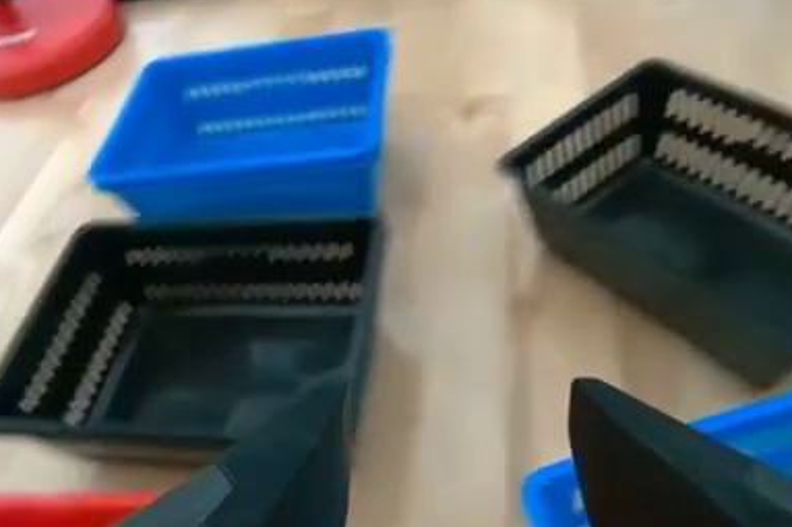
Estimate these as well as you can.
Report the horizontal and vertical correction that brings the gripper in line with the blue basket at <249, 127>.
[a] 10.5 cm to the left / 1.2 cm up [b] 10.5 cm to the right / 1.2 cm up
[a] 10.5 cm to the left / 1.2 cm up
Check: the red basket at <46, 519> lies to the left of the end effector?
[a] No [b] Yes
[b] Yes
Camera frame question: should the TCP go up or down to point at the red basket at <46, 519>?
[a] down [b] up
[a] down
How distant is the black basket at <735, 215> from the gripper fingertips?
[a] 14.5 cm [b] 28.5 cm [c] 7.4 cm
[b] 28.5 cm
